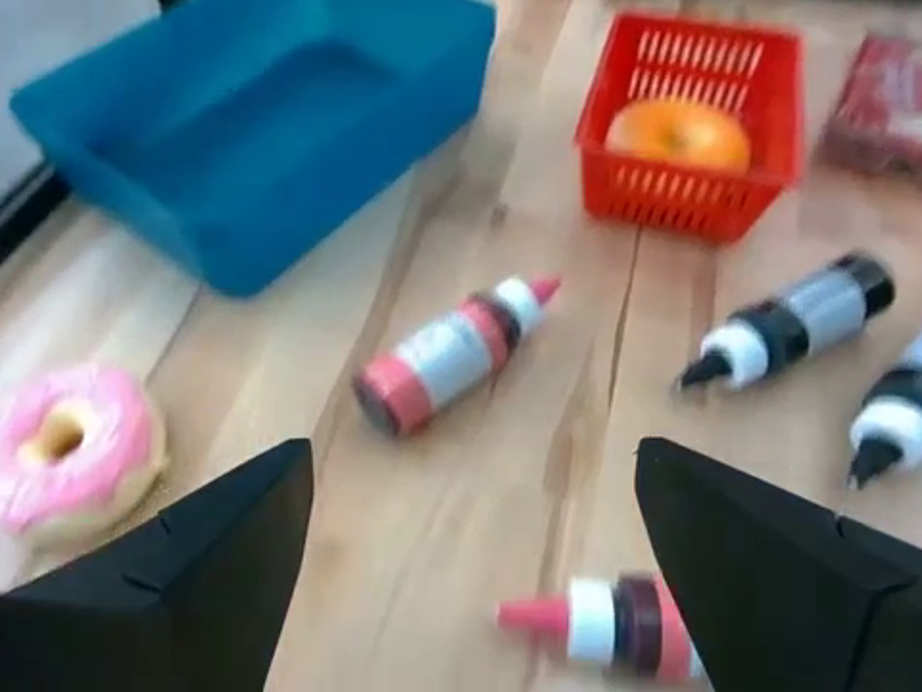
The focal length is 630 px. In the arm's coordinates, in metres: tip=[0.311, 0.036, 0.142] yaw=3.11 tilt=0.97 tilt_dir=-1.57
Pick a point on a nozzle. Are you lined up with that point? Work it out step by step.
Nozzle: at (880, 454)
Going straight down, the gripper lands at: (470, 639)
Offset right in the picture ≈ 0.173 m
Offset up in the picture ≈ 0.065 m
Picture right, in the arm's axes = (cos(yaw), sin(yaw)) = (cos(3.11), sin(3.11)) = (-1.000, 0.032)
Picture up, in the arm's axes = (-sin(yaw), cos(yaw)) = (-0.032, -1.000)
Move = offset right · picture right + offset up · picture up = 0.173 · (-1.000, 0.032) + 0.065 · (-0.032, -1.000) = (-0.175, -0.059) m
Target = tip + move = (0.311, 0.036) + (-0.175, -0.059) = (0.136, -0.023) m
Length of the move = √((-0.175)² + (-0.059)²) = 0.185 m
Lined up (within 0.02 m)? 0.185 ≥ 0.02, so no
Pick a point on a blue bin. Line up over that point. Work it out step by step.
Blue bin: at (231, 125)
Going straight down, the gripper lands at: (470, 639)
Offset right in the picture ≈ -0.154 m
Offset up in the picture ≈ 0.342 m
Picture right, in the arm's axes = (cos(yaw), sin(yaw)) = (cos(3.11), sin(3.11)) = (-1.000, 0.032)
Picture up, in the arm's axes = (-sin(yaw), cos(yaw)) = (-0.032, -1.000)
Move = offset right · picture right + offset up · picture up = -0.154 · (-1.000, 0.032) + 0.342 · (-0.032, -1.000) = (0.143, -0.347) m
Target = tip + move = (0.311, 0.036) + (0.143, -0.347) = (0.454, -0.311) m
Length of the move = √(0.143² + (-0.347)²) = 0.375 m
Lined up before the move (within 0.02 m)? 0.375 ≥ 0.02, so no
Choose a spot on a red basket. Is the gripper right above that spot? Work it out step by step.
Red basket: at (727, 66)
Going straight down, the gripper lands at: (470, 639)
Offset right in the picture ≈ 0.182 m
Offset up in the picture ≈ 0.333 m
Picture right, in the arm's axes = (cos(yaw), sin(yaw)) = (cos(3.11), sin(3.11)) = (-1.000, 0.032)
Picture up, in the arm's axes = (-sin(yaw), cos(yaw)) = (-0.032, -1.000)
Move = offset right · picture right + offset up · picture up = 0.182 · (-1.000, 0.032) + 0.333 · (-0.032, -1.000) = (-0.193, -0.327) m
Target = tip + move = (0.311, 0.036) + (-0.193, -0.327) = (0.118, -0.291) m
Length of the move = √((-0.193)² + (-0.327)²) = 0.380 m
Lined up (within 0.02 m)? 0.380 ≥ 0.02, so no
